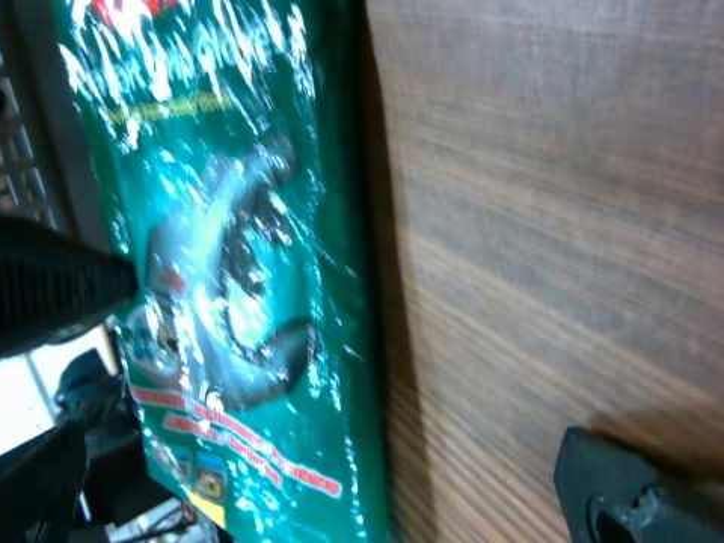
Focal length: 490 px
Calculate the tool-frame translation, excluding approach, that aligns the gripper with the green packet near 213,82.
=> Left by 2.9cm and up by 6.3cm
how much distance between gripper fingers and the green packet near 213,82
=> About 9.6cm
